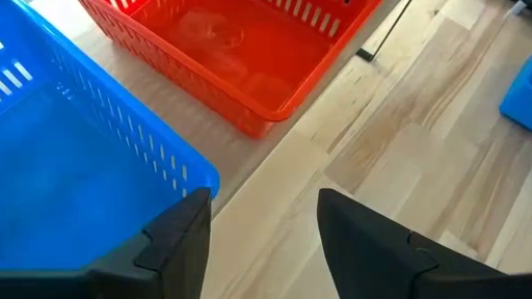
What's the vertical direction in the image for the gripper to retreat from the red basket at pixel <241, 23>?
down
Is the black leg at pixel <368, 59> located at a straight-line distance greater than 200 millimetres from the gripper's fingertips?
yes
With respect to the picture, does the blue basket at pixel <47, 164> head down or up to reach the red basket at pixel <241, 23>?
up
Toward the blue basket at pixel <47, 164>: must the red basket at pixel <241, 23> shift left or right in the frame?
left
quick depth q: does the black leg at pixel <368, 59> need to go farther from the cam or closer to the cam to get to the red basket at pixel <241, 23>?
closer
